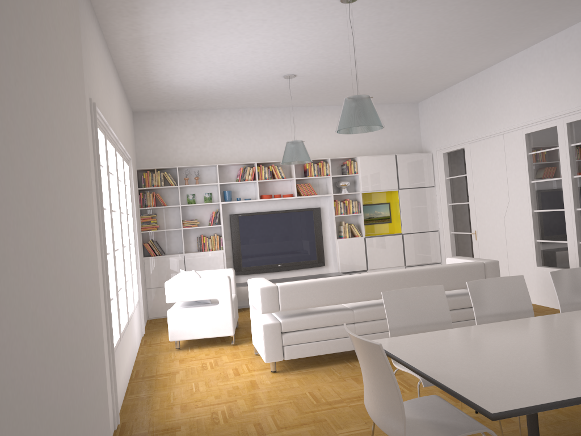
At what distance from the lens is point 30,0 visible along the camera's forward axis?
5.15 feet

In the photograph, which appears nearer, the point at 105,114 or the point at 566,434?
the point at 566,434

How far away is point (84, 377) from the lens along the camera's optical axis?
1.95m

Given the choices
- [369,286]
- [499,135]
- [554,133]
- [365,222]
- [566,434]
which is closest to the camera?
[566,434]

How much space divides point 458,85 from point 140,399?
6.89 metres

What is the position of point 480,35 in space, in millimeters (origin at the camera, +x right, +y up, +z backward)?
(2311, 2087, -6107)

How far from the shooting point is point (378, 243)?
915cm

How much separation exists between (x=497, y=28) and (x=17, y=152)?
5906mm

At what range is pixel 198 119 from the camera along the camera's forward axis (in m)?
8.89

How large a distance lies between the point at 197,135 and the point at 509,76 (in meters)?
5.10

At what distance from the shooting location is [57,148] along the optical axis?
1.78 m

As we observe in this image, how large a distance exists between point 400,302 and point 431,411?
106cm

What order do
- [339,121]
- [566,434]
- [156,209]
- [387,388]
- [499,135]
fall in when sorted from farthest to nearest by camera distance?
1. [156,209]
2. [499,135]
3. [339,121]
4. [566,434]
5. [387,388]

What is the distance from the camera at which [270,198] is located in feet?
28.7

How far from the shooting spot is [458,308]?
5284 millimetres

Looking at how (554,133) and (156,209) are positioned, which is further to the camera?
(156,209)

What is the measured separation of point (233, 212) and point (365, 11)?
184 inches

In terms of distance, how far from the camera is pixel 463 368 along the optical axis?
7.80 feet

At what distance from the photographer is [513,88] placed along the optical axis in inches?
280

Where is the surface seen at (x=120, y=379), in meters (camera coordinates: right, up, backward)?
(-1.47, -1.48, -4.34)

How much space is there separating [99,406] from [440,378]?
59.8 inches

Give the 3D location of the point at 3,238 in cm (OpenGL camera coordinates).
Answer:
(-66, -7, -116)
